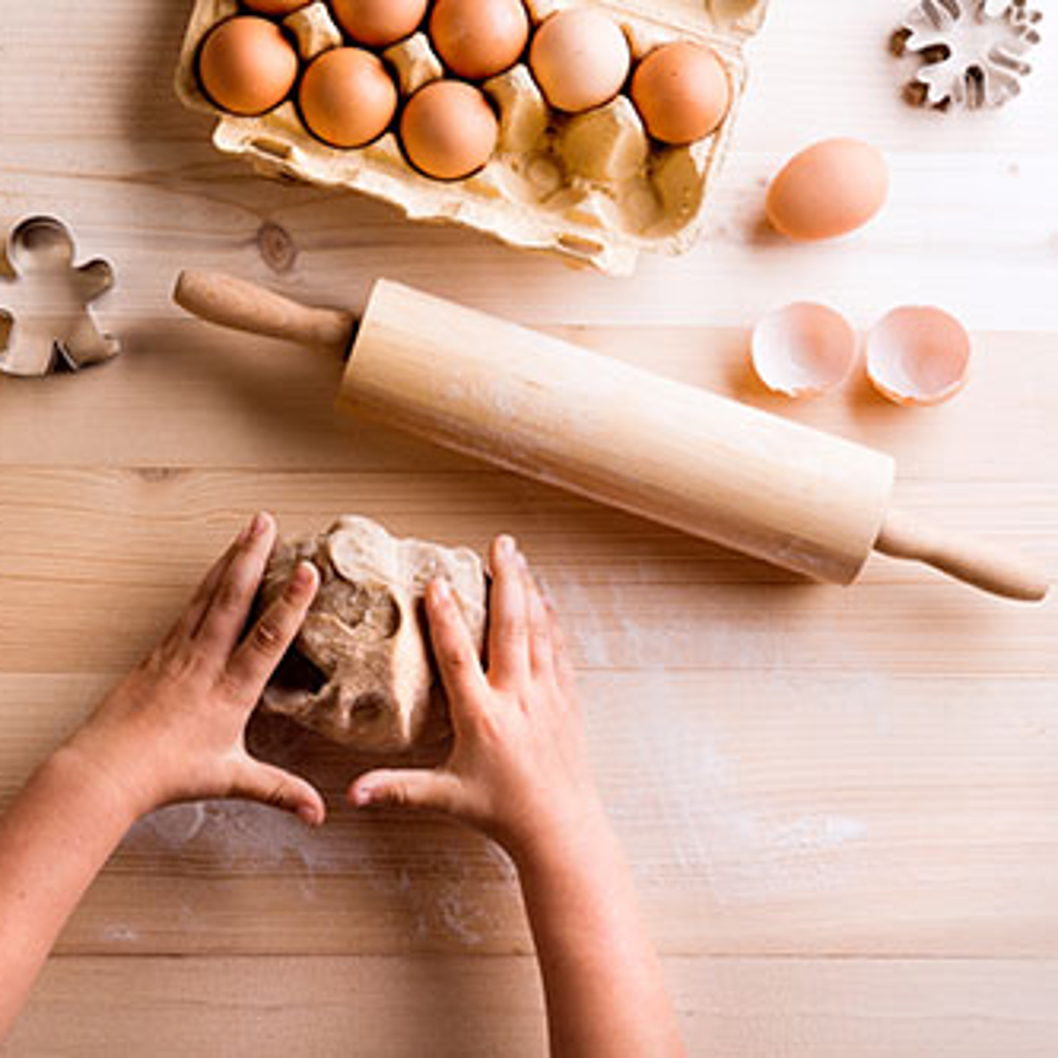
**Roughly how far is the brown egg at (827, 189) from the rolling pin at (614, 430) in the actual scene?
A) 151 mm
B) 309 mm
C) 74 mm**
A)

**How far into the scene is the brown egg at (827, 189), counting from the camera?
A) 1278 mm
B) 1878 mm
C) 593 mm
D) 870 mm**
D)

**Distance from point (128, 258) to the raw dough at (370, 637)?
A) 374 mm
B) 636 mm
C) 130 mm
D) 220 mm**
D)

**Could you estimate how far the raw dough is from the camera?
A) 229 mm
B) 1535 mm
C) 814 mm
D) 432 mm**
C)

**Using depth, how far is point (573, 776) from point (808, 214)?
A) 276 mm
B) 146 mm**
A)

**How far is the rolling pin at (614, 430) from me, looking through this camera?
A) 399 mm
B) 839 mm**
B)

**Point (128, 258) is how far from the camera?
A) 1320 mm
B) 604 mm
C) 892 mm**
C)

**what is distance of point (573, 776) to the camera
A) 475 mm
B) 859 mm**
B)

